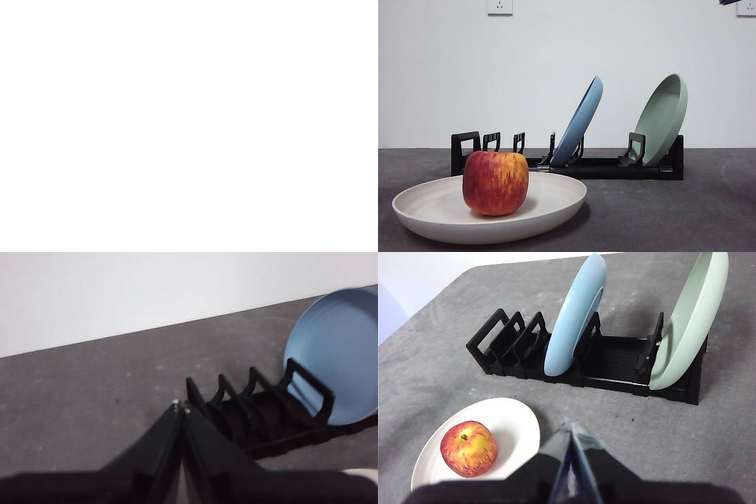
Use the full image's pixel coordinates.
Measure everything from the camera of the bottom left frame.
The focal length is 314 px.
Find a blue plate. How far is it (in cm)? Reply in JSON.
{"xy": [342, 354], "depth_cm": 46.9}
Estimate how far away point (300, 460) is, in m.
0.419
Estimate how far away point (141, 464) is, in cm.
8.1
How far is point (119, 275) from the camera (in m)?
0.752
